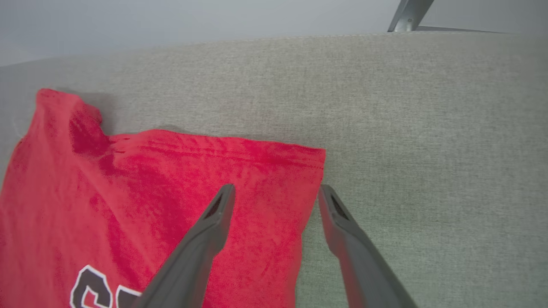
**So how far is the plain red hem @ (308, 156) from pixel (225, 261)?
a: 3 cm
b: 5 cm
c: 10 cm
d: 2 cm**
c

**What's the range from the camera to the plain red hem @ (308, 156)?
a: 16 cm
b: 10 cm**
a

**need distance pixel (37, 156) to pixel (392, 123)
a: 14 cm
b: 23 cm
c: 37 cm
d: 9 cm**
c

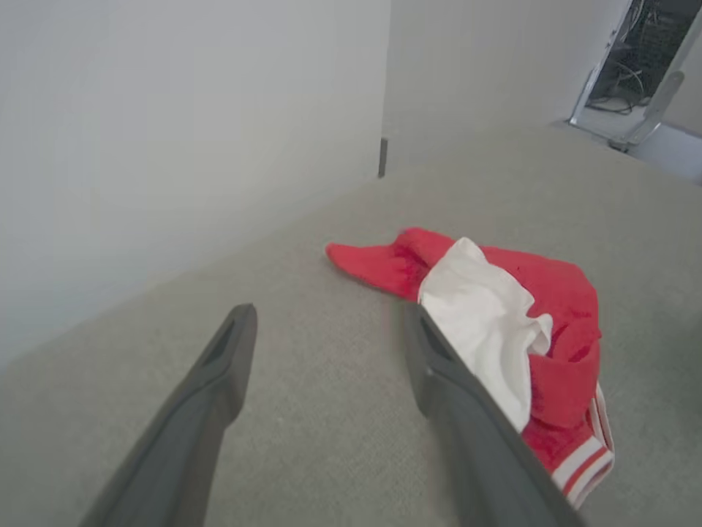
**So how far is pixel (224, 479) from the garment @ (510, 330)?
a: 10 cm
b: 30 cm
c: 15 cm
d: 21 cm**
d

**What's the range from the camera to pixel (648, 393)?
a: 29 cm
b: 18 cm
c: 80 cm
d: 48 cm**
a

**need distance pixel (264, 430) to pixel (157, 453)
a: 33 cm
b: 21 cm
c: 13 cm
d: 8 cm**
b

